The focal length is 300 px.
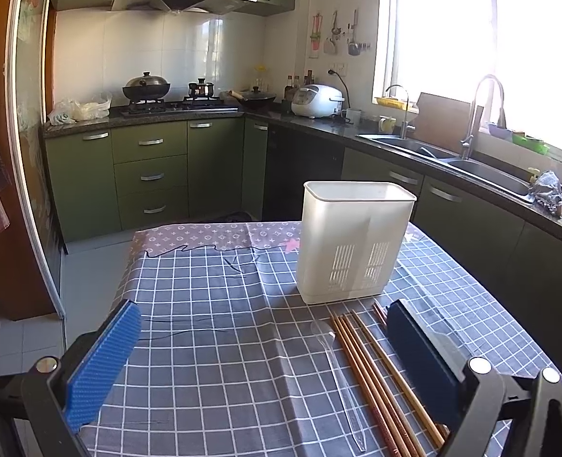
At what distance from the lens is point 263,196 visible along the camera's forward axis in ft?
6.163

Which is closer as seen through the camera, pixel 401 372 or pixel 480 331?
pixel 401 372

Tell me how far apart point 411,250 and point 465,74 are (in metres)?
1.295

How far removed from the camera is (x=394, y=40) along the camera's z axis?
1486mm

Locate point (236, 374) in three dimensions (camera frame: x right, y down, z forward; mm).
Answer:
(-45, 155, 285)

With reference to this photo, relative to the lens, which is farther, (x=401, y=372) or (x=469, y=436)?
(x=401, y=372)

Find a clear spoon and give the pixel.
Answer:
(338, 373)

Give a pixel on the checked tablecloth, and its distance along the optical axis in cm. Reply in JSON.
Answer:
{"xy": [217, 387], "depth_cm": 26.8}

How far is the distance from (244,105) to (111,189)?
3.470 ft

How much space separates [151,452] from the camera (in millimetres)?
188

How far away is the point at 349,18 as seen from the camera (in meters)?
1.566

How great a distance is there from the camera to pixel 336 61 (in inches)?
69.61

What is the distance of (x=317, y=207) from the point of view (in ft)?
1.079

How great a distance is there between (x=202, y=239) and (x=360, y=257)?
288 mm

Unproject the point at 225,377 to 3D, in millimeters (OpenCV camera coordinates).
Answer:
(-56, 156, 280)

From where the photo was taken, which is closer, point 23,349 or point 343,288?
point 343,288

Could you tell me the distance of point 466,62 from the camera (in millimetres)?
1167

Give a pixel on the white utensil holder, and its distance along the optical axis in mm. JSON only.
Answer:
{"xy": [355, 242], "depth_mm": 358}

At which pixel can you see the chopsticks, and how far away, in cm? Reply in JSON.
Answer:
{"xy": [381, 387], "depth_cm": 27.6}

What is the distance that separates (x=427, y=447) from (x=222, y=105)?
2078 millimetres

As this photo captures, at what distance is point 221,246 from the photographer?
51.1 cm
